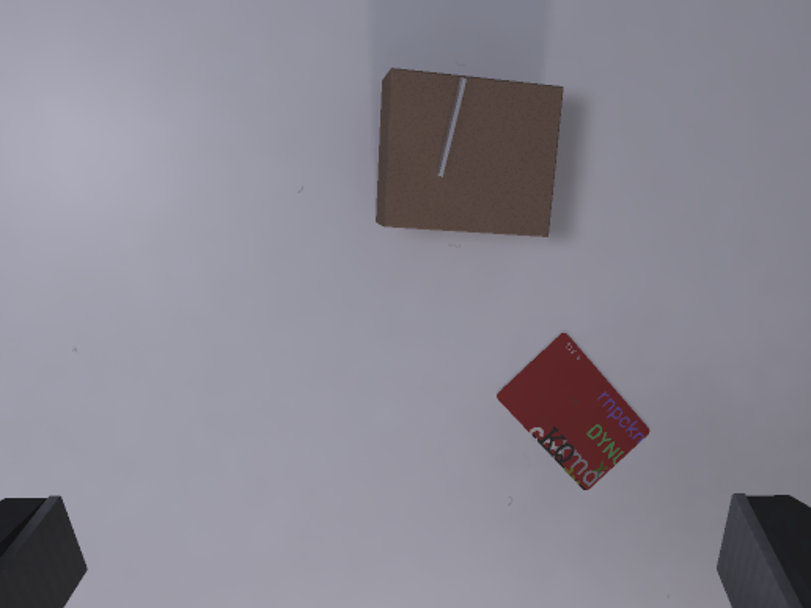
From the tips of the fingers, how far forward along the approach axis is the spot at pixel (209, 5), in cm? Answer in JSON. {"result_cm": 29.8}
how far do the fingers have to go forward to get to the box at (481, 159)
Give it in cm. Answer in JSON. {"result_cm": 26.6}
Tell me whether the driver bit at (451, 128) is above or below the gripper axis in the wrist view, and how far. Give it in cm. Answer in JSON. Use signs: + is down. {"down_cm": -0.3}
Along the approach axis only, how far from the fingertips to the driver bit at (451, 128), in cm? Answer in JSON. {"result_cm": 26.3}
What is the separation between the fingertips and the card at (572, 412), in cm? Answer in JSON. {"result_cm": 33.2}
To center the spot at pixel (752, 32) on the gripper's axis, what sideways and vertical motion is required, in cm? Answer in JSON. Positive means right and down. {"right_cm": 16.0, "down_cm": -3.5}
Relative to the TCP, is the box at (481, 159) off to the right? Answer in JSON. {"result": true}
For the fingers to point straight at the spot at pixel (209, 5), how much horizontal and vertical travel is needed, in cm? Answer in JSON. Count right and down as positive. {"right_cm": -11.1, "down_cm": -5.1}
